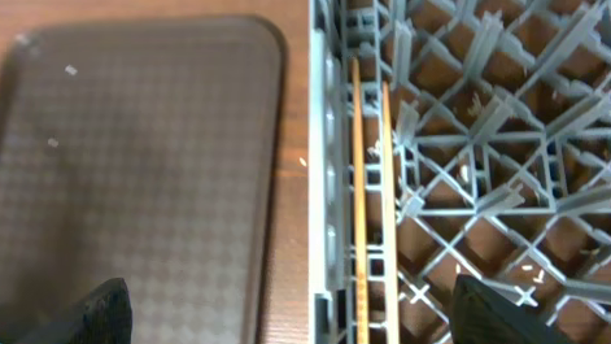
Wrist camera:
How far is the spot at 518,238 from where the picture was taken in cm?
Answer:
Roughly 29.4 cm from the viewpoint.
So how far away from us is the spot at 570,226 in this picture in cm?
Answer:
It's about 30.2 cm away.
How far into the scene is the spot at 336,14, counting from the camera in cm?
Answer:
About 32.3 cm.
Okay, how far behind the spot at 601,142 does the spot at 48,301 sit in cm?
Answer:
By about 6.3 cm.
Tell me how far into the scene the spot at 195,70 sits, measured from the camera. (in cm)
Answer:
Approximately 38.9 cm.
